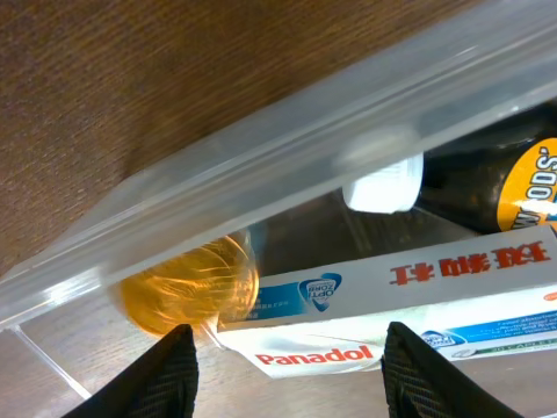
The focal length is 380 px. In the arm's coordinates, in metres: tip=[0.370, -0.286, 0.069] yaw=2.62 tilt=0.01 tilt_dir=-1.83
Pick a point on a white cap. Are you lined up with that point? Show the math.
White cap: pixel (383, 193)
Spot straight below the gripper: (292, 211)
Offset right in the image ~ 0.031 m
Offset up in the image ~ 0.022 m
Image right, in the arm's axes = (cos(yaw), sin(yaw)) = (cos(2.62), sin(2.62)) = (-0.867, 0.498)
Image up, in the arm's axes = (-sin(yaw), cos(yaw)) = (-0.498, -0.867)
Move = offset right * image right + offset up * image up = 0.031 * (-0.867, 0.498) + 0.022 * (-0.498, -0.867) = (-0.038, -0.004) m
Target = tip + move = (0.370, -0.286) + (-0.038, -0.004) = (0.332, -0.290) m
Length of the move = sqrt((-0.038)**2 + (-0.004)**2) = 0.038 m
Lined up (within 0.02 m)? 0.038 >= 0.02, so no
